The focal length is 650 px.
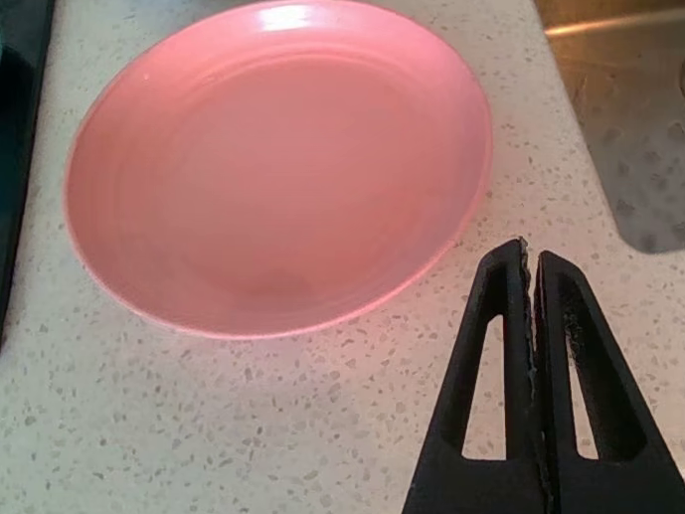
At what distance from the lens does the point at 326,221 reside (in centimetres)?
33.5

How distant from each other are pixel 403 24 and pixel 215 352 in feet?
0.640

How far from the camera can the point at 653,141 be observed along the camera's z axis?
55.6cm

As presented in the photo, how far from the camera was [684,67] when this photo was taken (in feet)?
1.938

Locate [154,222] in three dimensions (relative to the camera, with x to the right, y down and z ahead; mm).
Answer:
(-92, -17, 346)

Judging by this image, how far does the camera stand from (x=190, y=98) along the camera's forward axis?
39.0cm

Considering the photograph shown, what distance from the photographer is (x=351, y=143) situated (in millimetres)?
355

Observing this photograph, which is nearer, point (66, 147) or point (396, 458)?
point (396, 458)

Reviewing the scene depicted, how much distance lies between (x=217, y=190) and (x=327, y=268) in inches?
3.21

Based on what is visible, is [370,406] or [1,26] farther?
[1,26]

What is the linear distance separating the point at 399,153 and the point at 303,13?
10.5 centimetres

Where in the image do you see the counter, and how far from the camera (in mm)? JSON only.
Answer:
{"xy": [221, 446], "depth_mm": 284}

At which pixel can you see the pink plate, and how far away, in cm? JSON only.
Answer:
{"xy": [275, 162], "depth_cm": 36.2}

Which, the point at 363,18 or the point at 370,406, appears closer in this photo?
the point at 370,406

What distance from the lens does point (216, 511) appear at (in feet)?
0.883

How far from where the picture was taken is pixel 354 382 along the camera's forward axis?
0.948 feet

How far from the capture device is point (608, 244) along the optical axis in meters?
0.300

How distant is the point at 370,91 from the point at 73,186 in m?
0.156

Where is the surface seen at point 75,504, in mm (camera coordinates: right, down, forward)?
(-108, 102, 282)
